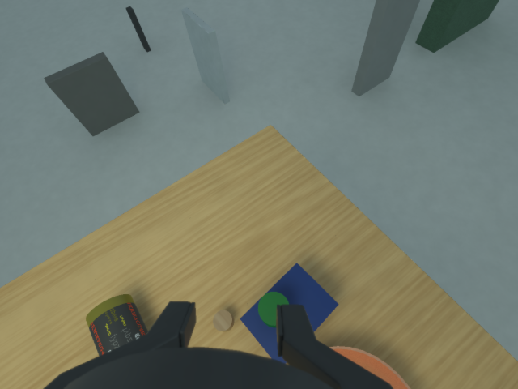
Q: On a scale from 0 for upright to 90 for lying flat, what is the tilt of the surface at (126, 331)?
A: About 55°
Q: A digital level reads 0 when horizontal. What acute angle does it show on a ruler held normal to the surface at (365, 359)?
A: About 30°
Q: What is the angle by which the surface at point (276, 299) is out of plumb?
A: About 90°
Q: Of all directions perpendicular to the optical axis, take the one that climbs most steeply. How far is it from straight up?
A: About 61°
